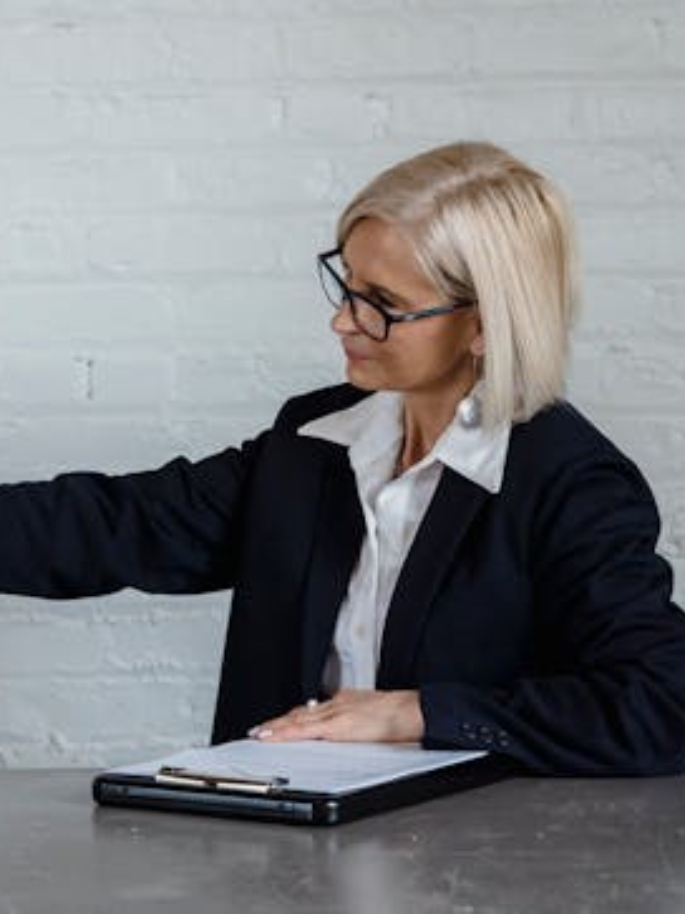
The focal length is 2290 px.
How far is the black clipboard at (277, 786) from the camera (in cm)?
210.2
